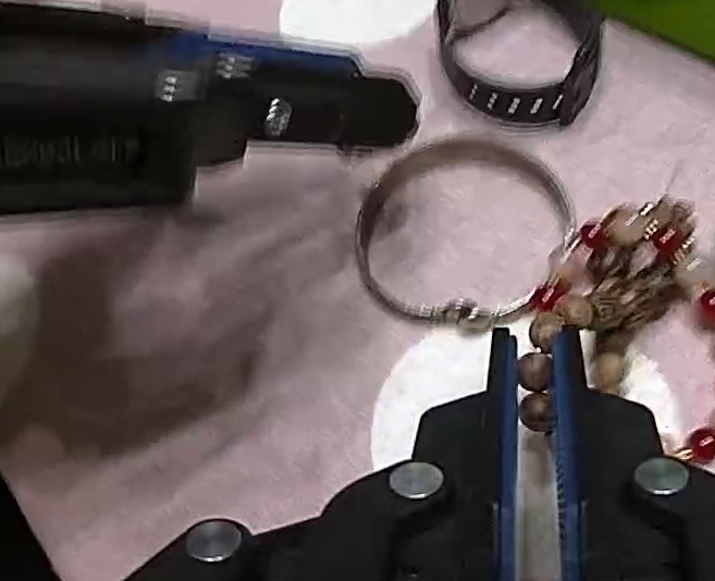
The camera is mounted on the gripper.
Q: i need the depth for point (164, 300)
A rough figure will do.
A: Approx. 20 centimetres.
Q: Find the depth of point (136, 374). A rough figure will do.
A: Approx. 19 centimetres.
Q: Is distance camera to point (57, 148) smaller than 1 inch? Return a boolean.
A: False
